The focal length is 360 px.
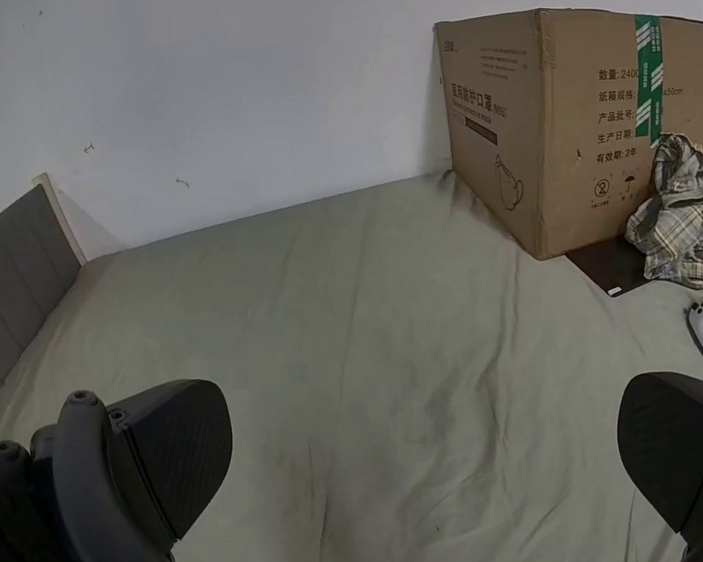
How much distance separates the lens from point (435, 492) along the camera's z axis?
39.8 cm

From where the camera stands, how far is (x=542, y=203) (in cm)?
60.3

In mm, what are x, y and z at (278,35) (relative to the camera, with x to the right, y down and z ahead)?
(-254, -704, 879)

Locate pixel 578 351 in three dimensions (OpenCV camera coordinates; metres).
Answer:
(0.347, 0.129, 0.483)

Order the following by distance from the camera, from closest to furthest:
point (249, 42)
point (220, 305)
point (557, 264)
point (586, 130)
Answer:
point (586, 130), point (557, 264), point (220, 305), point (249, 42)

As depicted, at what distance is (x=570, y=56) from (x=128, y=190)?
1384 mm

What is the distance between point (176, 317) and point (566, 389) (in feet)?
2.664

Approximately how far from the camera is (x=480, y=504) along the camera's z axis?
36.9 cm

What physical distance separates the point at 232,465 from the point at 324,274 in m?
0.462

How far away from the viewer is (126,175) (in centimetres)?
110.3

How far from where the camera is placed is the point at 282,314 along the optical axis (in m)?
0.743

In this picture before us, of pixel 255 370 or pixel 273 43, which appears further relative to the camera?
pixel 273 43

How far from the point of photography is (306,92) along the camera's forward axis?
99.1 cm

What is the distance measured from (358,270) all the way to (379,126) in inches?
21.37

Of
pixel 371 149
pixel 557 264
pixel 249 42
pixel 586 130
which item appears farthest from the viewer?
pixel 371 149

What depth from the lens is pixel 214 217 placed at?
1221mm

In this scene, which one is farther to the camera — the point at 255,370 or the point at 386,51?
the point at 386,51

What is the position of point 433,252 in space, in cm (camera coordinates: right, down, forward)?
(18.5, -6.2, 79.3)

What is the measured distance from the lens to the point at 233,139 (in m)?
1.063

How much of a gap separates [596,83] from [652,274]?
1.281 ft

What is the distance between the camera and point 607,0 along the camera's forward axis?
0.771 meters

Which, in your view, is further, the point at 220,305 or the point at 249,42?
the point at 249,42

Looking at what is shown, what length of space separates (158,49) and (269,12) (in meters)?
0.380
